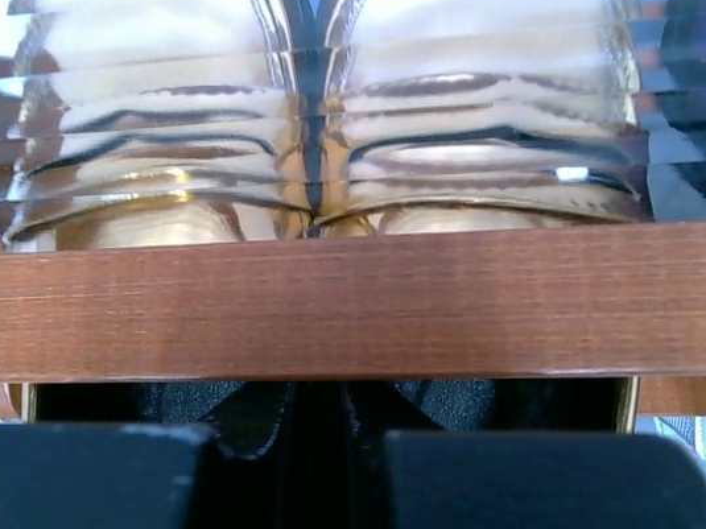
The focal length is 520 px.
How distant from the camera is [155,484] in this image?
0.124 ft

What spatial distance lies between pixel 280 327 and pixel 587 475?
0.061 m

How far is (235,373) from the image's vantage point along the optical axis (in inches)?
3.46

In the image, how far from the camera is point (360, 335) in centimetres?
8.7

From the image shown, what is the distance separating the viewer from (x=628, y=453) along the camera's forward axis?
0.034 meters

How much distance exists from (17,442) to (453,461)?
1.19 inches

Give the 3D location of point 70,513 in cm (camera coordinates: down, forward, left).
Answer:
(1.5, 3.1, 1.8)

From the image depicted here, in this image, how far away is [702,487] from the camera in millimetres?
33

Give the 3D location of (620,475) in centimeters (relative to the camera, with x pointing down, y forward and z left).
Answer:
(1.3, 3.3, -1.7)

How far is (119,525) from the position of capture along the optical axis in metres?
0.035

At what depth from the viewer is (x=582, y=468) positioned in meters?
0.033

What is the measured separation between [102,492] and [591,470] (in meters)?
0.032

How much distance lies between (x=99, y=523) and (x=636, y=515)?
0.034 meters

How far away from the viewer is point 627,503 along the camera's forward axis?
0.104 feet
